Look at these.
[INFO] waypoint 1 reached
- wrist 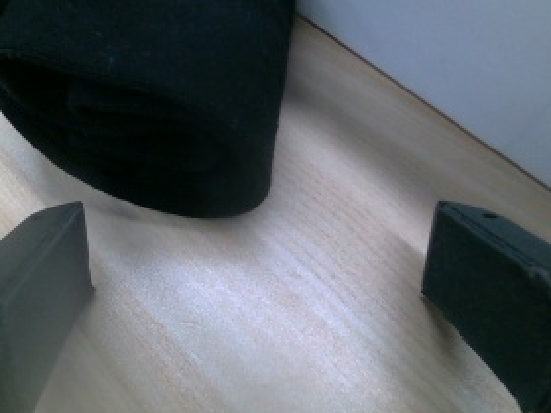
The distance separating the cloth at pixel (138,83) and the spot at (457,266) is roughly 69 mm.
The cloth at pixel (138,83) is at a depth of 76 mm.
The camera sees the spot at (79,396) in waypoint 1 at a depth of 87 mm.
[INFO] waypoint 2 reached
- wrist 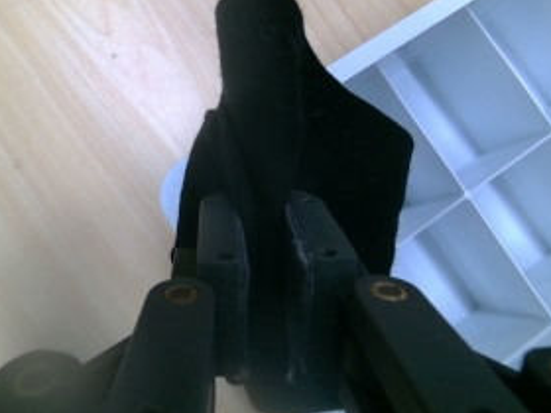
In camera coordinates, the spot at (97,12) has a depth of 245 mm.
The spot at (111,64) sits 244 mm from the camera.
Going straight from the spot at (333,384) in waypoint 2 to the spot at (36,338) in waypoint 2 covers 203 mm.
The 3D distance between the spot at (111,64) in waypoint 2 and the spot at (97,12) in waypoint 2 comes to 34 mm.
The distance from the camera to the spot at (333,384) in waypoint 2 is 81 mm.
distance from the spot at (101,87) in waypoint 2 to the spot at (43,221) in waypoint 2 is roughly 85 mm
